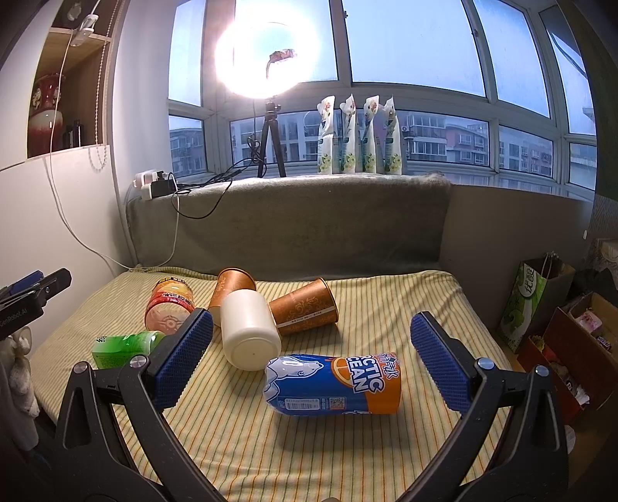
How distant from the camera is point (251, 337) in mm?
240

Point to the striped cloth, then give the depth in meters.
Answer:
(386, 309), 0.355 meters

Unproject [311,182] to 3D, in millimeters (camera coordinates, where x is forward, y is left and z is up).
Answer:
(464, 0, 123)

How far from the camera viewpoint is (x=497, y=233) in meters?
0.442

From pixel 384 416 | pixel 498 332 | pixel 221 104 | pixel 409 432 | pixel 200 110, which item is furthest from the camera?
pixel 221 104

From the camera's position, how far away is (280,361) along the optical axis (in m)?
0.199

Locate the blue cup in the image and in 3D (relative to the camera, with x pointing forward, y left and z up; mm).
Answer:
[334,386], at (176, -20, -121)

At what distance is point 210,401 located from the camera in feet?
0.691

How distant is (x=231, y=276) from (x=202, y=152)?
1044mm

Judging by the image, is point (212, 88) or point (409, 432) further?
point (212, 88)

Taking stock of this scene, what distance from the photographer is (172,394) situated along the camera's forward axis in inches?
2.47

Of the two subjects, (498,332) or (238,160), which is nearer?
(498,332)

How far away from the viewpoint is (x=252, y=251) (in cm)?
51.8

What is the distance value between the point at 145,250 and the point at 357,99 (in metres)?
1.134

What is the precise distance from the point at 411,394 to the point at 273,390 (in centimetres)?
14.8

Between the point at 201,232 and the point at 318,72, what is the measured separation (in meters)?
1.034

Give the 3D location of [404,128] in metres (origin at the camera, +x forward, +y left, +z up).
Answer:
(1.087, -0.496, 0.614)

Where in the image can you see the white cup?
(249, 334)

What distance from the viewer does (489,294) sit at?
49.7 centimetres

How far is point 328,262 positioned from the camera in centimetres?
50.9
